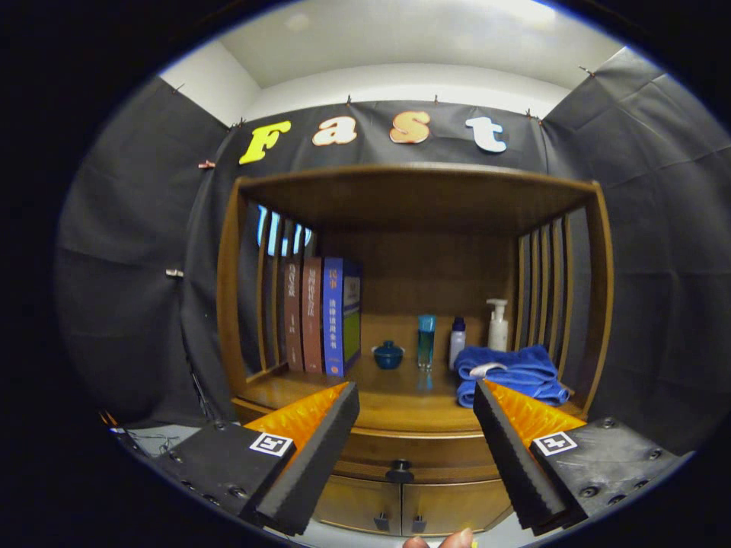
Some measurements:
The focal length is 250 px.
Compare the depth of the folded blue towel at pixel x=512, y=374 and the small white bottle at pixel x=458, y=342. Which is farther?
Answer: The small white bottle
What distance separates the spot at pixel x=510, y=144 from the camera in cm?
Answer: 92.5 cm
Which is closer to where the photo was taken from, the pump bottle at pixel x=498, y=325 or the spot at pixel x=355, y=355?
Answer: The pump bottle at pixel x=498, y=325
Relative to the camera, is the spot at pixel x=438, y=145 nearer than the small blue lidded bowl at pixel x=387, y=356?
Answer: Nope
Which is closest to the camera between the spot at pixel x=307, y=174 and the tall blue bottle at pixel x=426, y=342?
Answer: The spot at pixel x=307, y=174
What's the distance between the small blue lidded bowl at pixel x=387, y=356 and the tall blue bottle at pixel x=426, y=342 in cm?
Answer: 9.0 cm
